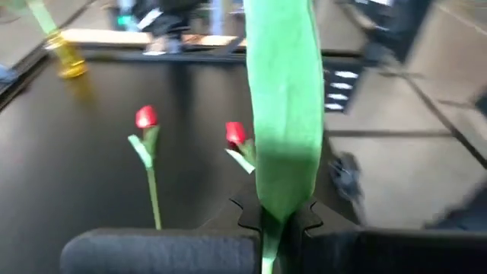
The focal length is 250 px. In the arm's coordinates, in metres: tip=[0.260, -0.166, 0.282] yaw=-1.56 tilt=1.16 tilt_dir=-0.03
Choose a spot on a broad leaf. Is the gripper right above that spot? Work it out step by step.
Broad leaf: at (285, 114)
Where the gripper would land: (267, 182)
Gap right in the image ≈ -0.002 m
Gap up in the image ≈ -0.012 m, after correcting for the viewing angle (in raw pixels, the point is above the landing spot)
Image right, in the arm's axes = (cos(yaw), sin(yaw)) = (cos(-1.56), sin(-1.56)) = (0.011, -1.000)
Image up, in the arm's axes = (-sin(yaw), cos(yaw)) = (1.000, 0.011)
Move = gap right · image right + gap up · image up = -0.002 · (0.011, -1.000) + (-0.012) · (1.000, 0.011) = (-0.012, 0.002) m
Goal = tip + move = (0.260, -0.166) + (-0.012, 0.002) = (0.248, -0.164) m
Length of the move = √((-0.012)² + 0.002²) = 0.012 m
Lined up (within 0.02 m)? 0.012 < 0.02, so yes
